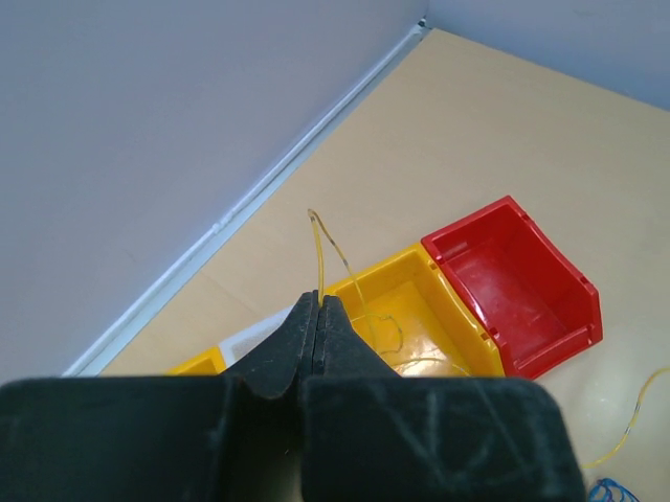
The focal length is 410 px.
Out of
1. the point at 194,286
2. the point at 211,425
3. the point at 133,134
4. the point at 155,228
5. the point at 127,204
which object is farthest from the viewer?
the point at 194,286

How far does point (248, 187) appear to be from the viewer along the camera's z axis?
600mm

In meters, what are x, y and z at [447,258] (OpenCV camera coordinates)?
(0.135, 0.002, 0.506)

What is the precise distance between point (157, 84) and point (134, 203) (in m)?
0.131

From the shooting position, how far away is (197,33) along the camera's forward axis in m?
0.400

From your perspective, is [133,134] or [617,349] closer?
[133,134]

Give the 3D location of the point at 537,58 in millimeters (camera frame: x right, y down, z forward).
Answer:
(340, -340, 692)

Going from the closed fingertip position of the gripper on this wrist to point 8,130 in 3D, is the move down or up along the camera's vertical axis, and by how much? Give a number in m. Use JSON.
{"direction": "up", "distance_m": 0.114}

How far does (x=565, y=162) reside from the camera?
0.579 metres

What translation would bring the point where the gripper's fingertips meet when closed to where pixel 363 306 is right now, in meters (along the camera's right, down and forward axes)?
(0.037, 0.044, 0.348)

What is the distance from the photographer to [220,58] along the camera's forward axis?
43.7cm

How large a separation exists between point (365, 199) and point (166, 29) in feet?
1.026

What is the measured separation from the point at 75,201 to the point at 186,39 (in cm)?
19.0

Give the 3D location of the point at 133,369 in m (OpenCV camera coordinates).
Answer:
(-0.248, 0.137, 0.494)

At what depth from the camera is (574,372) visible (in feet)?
1.476

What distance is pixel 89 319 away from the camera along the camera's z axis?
1.591 ft

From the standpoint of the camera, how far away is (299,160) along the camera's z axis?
62.6 centimetres

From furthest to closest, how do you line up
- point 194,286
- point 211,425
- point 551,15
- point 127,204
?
1. point 551,15
2. point 194,286
3. point 127,204
4. point 211,425

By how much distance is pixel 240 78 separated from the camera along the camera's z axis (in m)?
0.477

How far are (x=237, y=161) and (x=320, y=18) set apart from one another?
0.217 m

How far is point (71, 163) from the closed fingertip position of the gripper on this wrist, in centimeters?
33.6

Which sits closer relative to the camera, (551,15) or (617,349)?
(617,349)

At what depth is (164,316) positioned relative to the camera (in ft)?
1.714

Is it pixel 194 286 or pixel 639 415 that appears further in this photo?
pixel 194 286

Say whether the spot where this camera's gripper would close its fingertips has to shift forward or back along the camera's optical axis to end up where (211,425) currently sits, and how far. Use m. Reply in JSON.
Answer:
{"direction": "back", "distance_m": 0.115}

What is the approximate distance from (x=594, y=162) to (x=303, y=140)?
1.393ft

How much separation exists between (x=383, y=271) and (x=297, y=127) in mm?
295
